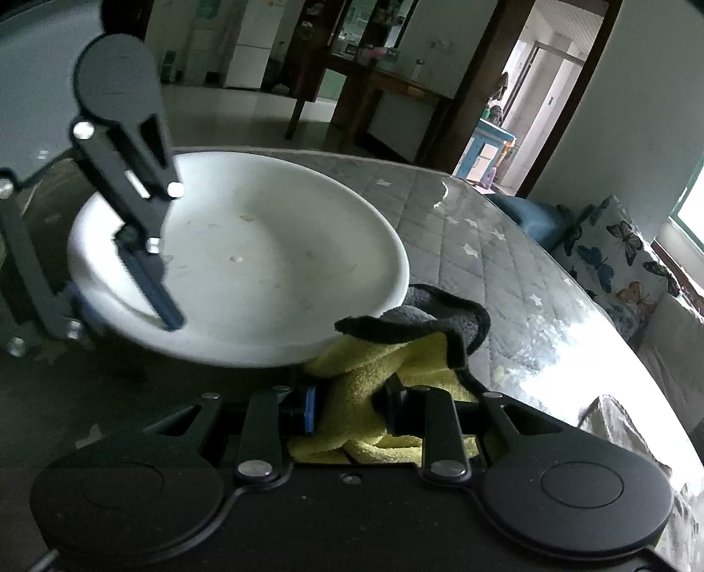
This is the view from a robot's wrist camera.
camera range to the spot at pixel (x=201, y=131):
212.9 centimetres
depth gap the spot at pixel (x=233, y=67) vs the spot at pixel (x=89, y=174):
306.9 centimetres
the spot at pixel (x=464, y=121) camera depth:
211.5 centimetres
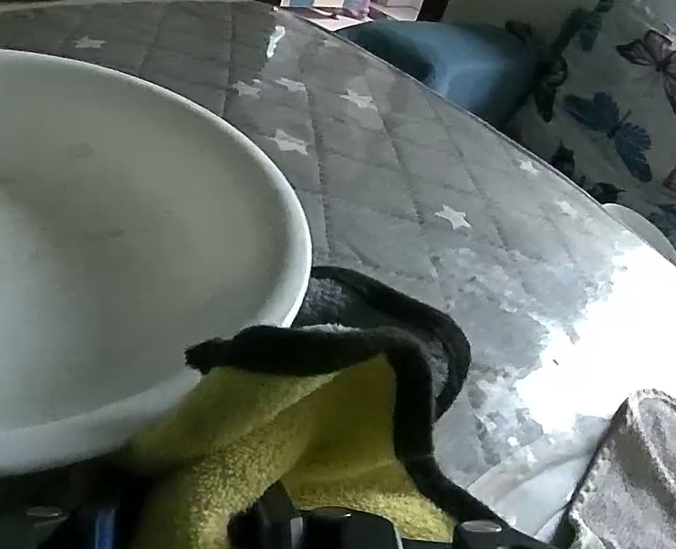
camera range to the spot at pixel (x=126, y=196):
25.3 centimetres
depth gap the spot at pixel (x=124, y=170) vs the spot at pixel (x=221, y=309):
6.2 centimetres
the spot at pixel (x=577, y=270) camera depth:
40.5 centimetres
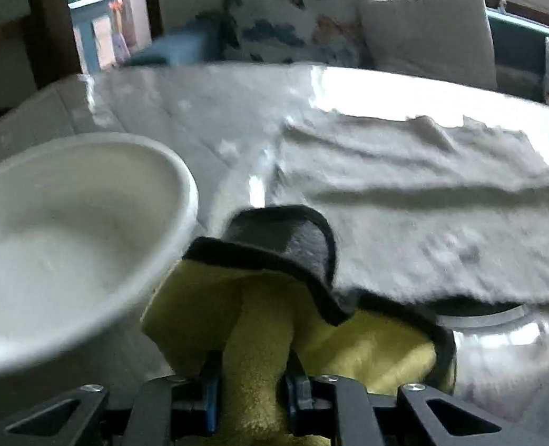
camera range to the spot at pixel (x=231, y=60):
166.7 centimetres
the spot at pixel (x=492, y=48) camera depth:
143.9 centimetres
